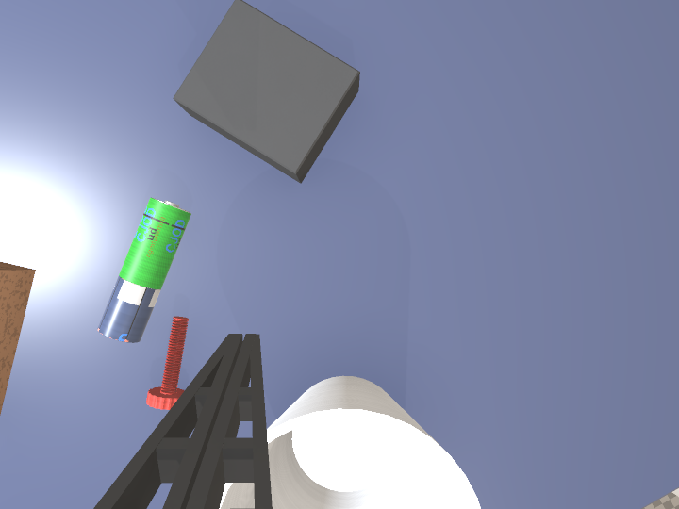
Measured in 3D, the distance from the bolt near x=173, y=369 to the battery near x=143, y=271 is 5.0 cm.
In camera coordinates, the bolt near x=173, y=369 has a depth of 23.8 cm.
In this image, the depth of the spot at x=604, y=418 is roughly 24.7 cm.
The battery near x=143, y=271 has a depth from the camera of 23.1 cm.
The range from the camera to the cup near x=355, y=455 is 24.4 cm.
